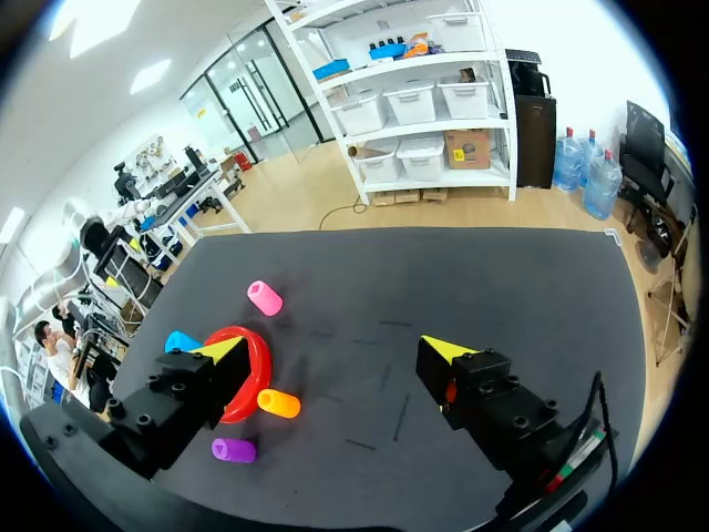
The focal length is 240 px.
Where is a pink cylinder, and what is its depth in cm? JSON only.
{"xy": [259, 293], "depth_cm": 35.4}
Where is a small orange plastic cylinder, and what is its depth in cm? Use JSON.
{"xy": [274, 401], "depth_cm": 22.2}
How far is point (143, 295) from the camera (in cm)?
146.2
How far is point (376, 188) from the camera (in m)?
1.585
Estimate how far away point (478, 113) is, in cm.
92.5
